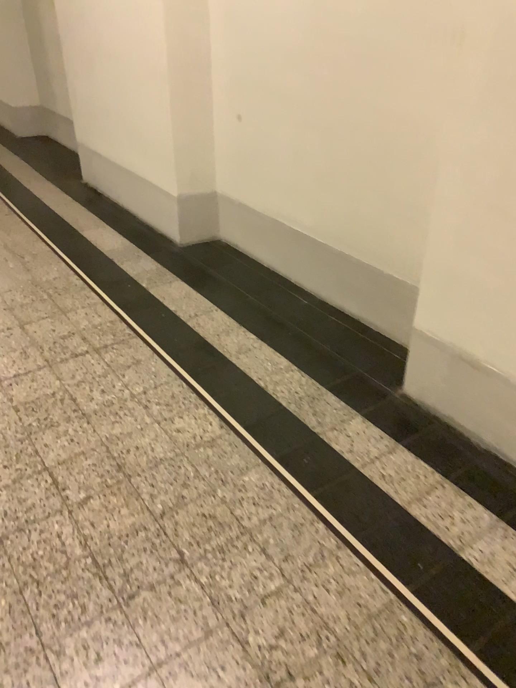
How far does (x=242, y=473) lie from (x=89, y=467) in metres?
0.51

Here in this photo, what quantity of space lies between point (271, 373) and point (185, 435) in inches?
19.2

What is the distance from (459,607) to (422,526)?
0.27m

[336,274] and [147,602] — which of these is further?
[336,274]

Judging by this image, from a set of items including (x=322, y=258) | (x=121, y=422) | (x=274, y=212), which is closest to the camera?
(x=121, y=422)

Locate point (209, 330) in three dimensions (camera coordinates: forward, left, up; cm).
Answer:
(267, 22, 3)

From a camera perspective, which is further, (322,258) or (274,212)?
(274,212)

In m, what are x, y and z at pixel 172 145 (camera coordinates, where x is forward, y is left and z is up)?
(3.21, 0.48, 1.07)

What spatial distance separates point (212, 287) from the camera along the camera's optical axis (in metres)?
3.06

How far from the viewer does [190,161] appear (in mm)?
3281

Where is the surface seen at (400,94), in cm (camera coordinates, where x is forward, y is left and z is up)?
(214, -54, 91)

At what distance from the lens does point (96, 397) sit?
2.25 meters

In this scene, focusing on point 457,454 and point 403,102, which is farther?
point 403,102

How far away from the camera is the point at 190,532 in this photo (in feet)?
5.54

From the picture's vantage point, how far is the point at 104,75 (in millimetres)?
3799

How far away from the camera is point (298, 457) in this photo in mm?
1953

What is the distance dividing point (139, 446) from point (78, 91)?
3290 mm

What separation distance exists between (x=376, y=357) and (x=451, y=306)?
595 millimetres

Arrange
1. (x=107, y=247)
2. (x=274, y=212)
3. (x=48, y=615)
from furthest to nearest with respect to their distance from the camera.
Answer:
1. (x=107, y=247)
2. (x=274, y=212)
3. (x=48, y=615)

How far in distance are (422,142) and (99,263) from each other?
1.97 m

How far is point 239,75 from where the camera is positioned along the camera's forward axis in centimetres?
297

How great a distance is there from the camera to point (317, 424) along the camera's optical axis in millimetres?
2098

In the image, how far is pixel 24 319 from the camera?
278 centimetres
